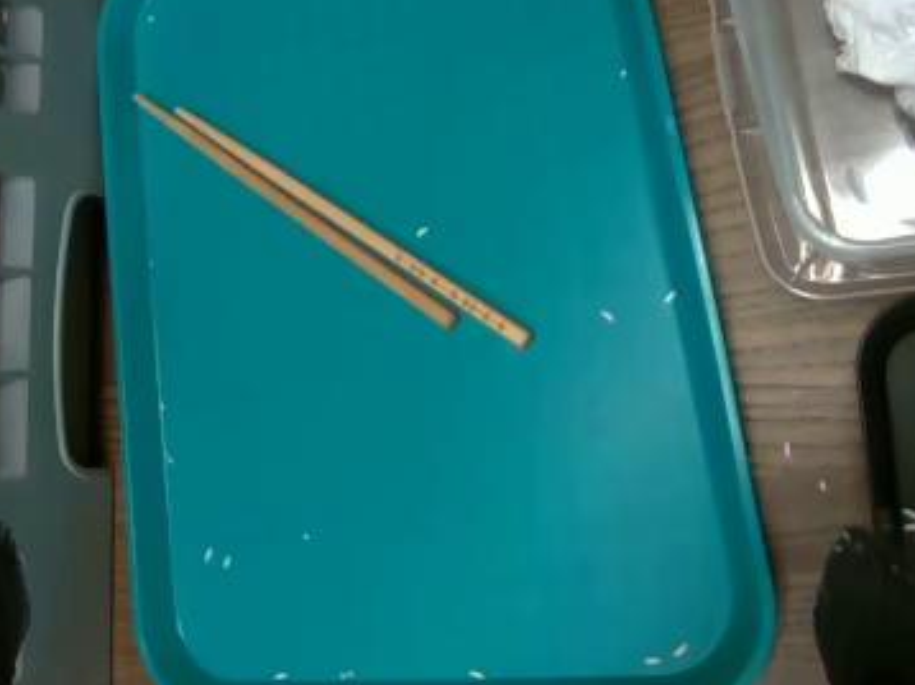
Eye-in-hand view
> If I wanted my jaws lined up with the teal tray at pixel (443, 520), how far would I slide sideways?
The lateral move that lines the hand up with the teal tray at pixel (443, 520) is 1.0 centimeters to the right.
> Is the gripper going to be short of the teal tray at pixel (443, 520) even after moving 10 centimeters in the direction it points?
Yes
